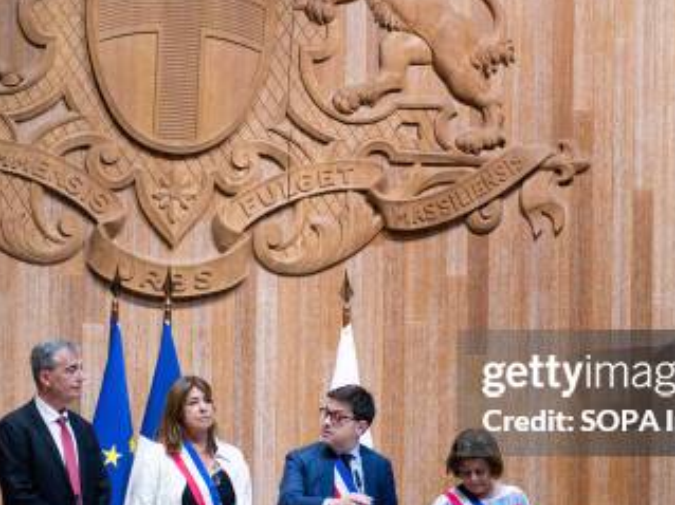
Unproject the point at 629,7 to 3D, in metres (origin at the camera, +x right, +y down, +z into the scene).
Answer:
(1.26, -1.06, 16.36)

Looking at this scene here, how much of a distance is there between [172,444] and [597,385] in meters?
5.01

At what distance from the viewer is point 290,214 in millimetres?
15570

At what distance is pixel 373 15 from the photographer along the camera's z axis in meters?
15.9

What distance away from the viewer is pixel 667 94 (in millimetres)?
16342

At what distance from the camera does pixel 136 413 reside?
15.2 m

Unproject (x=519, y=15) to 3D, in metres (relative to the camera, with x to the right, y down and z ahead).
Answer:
(0.78, -1.01, 16.15)

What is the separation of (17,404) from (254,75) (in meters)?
1.72

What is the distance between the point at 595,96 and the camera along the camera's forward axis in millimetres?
16217

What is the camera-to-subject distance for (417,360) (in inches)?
618

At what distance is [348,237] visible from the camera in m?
15.6

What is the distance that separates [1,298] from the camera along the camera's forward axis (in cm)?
1504

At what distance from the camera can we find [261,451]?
605 inches

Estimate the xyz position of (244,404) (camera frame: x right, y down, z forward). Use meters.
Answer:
(-0.38, 0.62, 15.40)

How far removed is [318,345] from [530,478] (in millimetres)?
1089

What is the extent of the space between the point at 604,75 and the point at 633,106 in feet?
0.62

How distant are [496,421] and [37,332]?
208 cm

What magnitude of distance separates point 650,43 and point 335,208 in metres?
1.71
